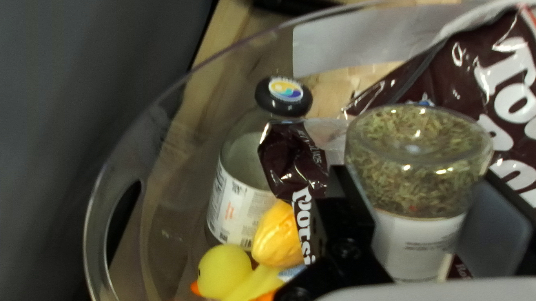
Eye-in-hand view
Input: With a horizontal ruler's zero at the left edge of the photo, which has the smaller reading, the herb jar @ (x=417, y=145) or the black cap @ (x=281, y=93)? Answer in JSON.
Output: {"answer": "the black cap"}
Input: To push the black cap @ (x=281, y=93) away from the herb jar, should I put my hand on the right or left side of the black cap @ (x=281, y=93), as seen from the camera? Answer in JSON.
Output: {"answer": "right"}
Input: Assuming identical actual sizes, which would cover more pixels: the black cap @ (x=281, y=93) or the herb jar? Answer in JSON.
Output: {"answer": "the herb jar"}
